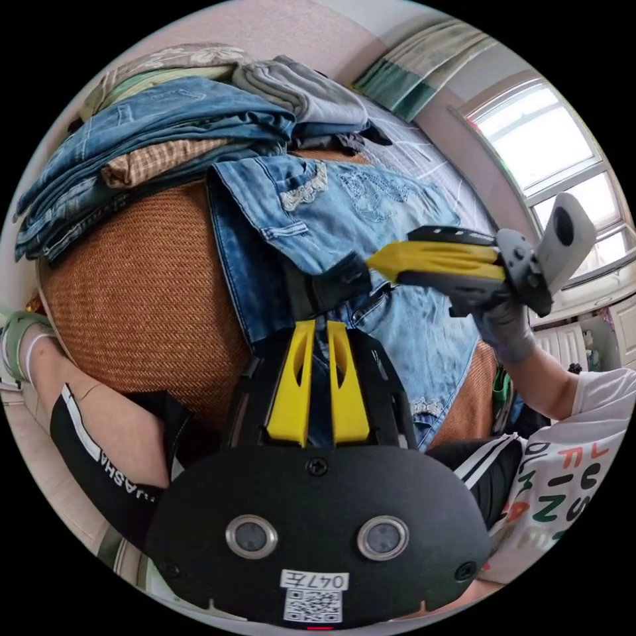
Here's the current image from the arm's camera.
The spot at pixel (436, 325) or the spot at pixel (160, 400): which one is nearer the camera?
The spot at pixel (160, 400)

Let me know whether the spot at pixel (189, 381) is farther from the camera than 13 cm. Write 1 for yes and 0 for no.
1

Measure how far the spot at pixel (463, 385) and the spot at pixel (160, 400) are from each other. (Unit: cm)
85.3 cm

Is the spot at pixel (171, 246) or the spot at pixel (373, 190) the nearer one?
The spot at pixel (171, 246)

